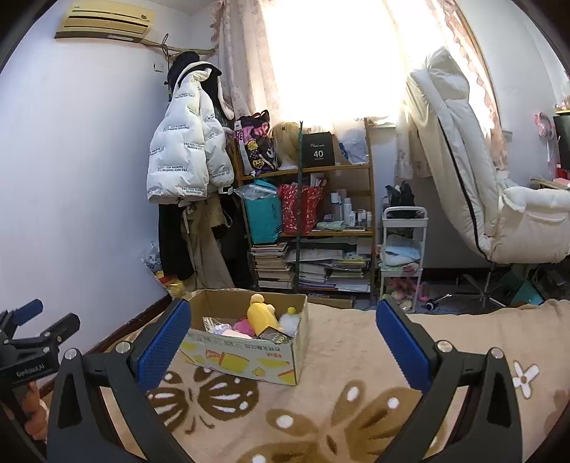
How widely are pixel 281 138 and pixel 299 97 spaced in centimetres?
30.3

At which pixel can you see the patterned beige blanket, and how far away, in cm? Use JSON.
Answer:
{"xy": [338, 356], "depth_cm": 37.6}

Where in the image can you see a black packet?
(276,337)

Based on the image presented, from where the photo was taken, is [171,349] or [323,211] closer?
[171,349]

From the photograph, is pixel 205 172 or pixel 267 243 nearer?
pixel 205 172

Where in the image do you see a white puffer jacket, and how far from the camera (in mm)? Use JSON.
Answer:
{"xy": [185, 146], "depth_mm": 848}

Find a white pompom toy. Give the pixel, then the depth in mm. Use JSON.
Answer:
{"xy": [290, 321], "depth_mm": 410}

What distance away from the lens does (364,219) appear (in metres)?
1.072

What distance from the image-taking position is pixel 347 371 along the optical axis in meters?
0.336

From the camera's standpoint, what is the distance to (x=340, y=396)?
0.285 metres

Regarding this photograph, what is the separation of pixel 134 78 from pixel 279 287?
5.565ft

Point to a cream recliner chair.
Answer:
(499, 199)

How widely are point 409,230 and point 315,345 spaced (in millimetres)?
866

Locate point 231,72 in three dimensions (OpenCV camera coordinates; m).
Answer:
(-0.337, -1.050, 1.092)

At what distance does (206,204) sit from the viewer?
118.5cm

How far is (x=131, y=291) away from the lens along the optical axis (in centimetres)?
108.6

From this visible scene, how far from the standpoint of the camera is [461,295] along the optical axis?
0.843 meters

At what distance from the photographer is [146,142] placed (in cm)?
113.6

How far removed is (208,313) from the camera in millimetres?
481

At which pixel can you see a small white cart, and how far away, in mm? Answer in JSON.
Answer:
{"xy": [403, 256], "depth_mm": 858}

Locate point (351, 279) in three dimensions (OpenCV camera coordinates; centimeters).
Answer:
(36.9, 23.3, 114.6)

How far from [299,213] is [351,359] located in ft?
2.455

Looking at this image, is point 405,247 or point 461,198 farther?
point 405,247
